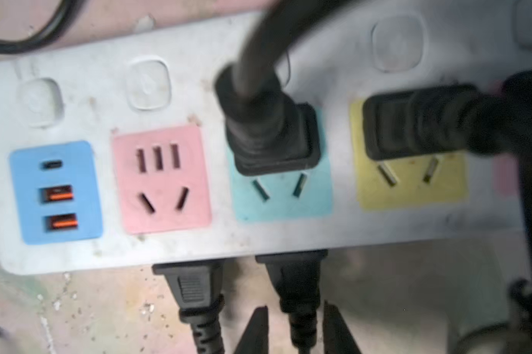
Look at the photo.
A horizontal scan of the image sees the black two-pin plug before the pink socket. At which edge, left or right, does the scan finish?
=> left
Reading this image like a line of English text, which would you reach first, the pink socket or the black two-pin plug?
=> the pink socket
